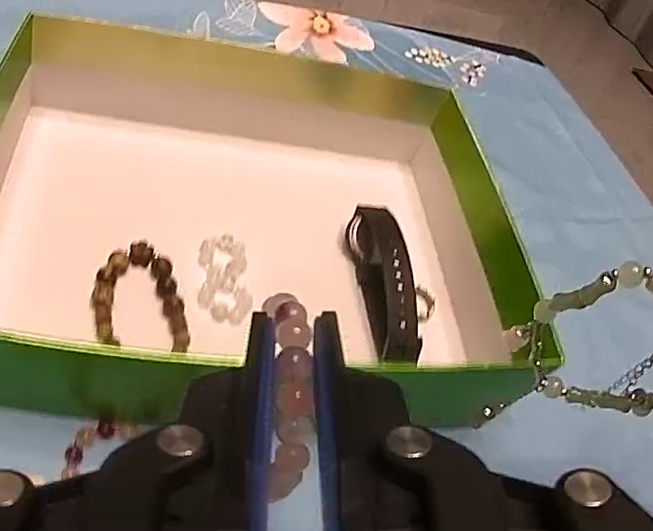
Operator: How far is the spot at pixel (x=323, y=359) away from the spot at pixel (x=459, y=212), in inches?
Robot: I'd say 10.3 inches.
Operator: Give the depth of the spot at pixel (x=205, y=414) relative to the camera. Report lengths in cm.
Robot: Estimated at 9.3 centimeters.
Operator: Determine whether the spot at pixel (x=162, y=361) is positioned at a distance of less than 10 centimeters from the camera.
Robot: No.
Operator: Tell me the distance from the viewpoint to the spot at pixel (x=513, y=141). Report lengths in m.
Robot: It's roughly 0.498 meters from the lens.
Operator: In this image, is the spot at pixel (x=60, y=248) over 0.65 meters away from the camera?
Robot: No.
